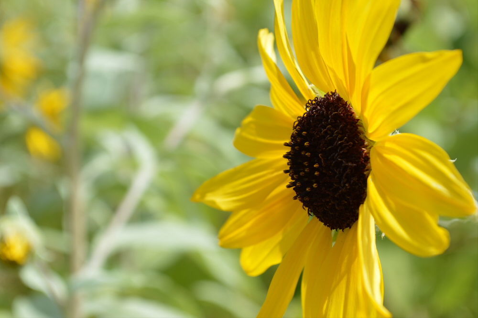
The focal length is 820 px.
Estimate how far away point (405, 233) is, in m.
0.142
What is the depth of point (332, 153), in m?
0.170
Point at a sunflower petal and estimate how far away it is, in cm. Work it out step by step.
Pixel: (370, 265)
Endpoints: (362, 204), (376, 316)
Span in the image = √((376 - 362)² + (316 - 204)²) = 113 px
Actual span ≈ 2.0 cm
Depth = focal length · actual span / span in the image = 820 · 2.0 / 113 = 14.5 cm
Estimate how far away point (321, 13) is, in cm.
15.8
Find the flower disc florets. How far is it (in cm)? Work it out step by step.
Pixel: (329, 161)
Endpoints: (324, 96), (334, 228)
Span in the image = √((334 - 324)² + (228 - 96)²) = 132 px
Actual span ≈ 2.8 cm
Depth = focal length · actual span / span in the image = 820 · 2.8 / 132 = 17.4 cm
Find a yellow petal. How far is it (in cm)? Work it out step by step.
Pixel: (406, 89)
Endpoints: (365, 123), (458, 49)
Span in the image = √((458 - 365)² + (123 - 49)²) = 119 px
Actual span ≈ 2.1 cm
Depth = focal length · actual span / span in the image = 820 · 2.1 / 119 = 14.5 cm
